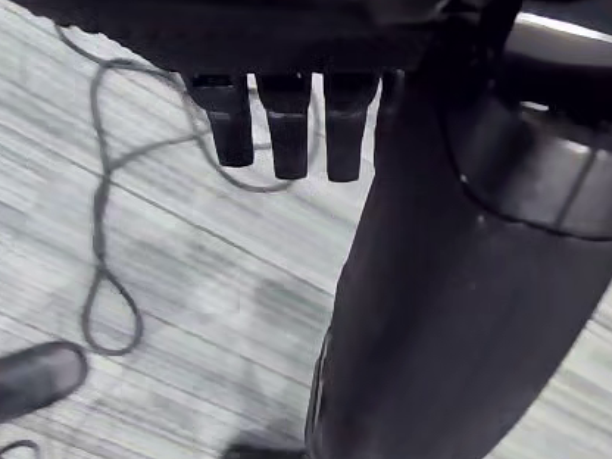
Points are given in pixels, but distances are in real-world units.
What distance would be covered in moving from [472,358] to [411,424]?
0.03 metres

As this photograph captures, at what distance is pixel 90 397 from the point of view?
601mm

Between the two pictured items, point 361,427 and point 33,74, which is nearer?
point 361,427

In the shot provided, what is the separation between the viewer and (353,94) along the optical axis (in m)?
0.12

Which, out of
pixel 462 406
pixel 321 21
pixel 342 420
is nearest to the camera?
pixel 321 21

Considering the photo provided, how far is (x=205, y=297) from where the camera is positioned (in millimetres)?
625

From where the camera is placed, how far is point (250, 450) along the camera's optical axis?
2.008 ft

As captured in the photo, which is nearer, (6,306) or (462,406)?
(462,406)

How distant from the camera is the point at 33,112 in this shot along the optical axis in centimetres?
60.6

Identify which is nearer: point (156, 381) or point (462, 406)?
point (462, 406)

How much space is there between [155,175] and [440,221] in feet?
1.97

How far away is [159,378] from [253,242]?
0.21m

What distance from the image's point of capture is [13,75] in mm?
605

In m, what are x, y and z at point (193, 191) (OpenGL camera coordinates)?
(-0.150, 0.052, -0.628)

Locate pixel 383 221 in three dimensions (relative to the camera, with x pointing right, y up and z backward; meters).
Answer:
(0.015, 0.002, -0.084)

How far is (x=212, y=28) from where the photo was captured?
65 millimetres

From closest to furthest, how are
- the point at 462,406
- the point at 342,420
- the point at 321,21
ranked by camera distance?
the point at 321,21, the point at 462,406, the point at 342,420

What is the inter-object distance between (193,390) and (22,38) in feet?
1.64

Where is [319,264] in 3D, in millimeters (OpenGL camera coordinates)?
(22, -49, -650)

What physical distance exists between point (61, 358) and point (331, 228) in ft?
1.21

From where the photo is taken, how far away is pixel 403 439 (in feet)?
0.33

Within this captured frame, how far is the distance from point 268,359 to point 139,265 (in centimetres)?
21.2

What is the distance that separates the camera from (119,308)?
609 millimetres
